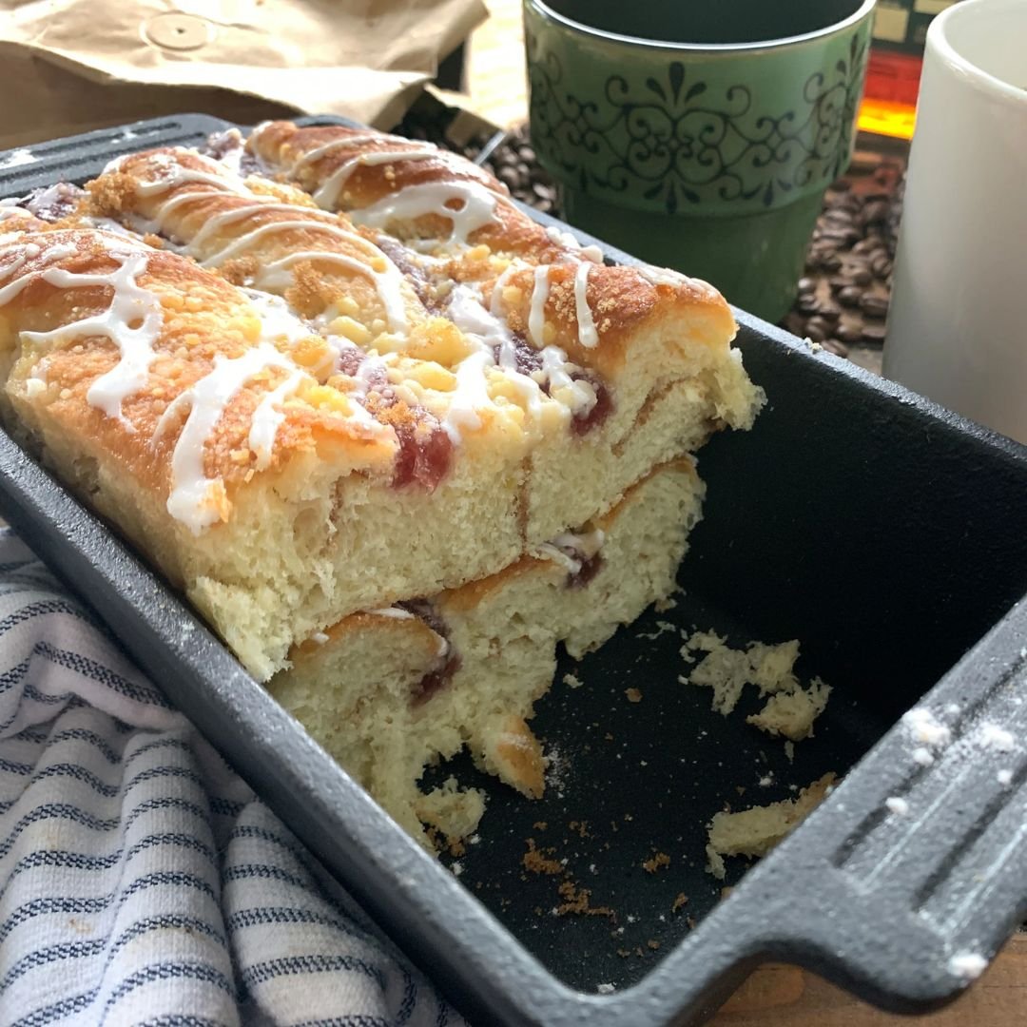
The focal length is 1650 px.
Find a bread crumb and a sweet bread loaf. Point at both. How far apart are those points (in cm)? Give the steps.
Bread crumb: pixel (760, 825), depth ≈ 33.3 cm
Sweet bread loaf: pixel (485, 651), depth ≈ 35.3 cm
Offset in the image plane ≈ 6.5 cm
Depth offset = 35.3 - 33.3 = 2.0 cm
Total distance = √(offset in the image plane² + depth offset²) = √(6.5² + 2.0²) = 6.8 cm
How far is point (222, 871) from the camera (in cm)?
30.4
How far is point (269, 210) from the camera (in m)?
0.363
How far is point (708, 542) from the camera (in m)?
0.380
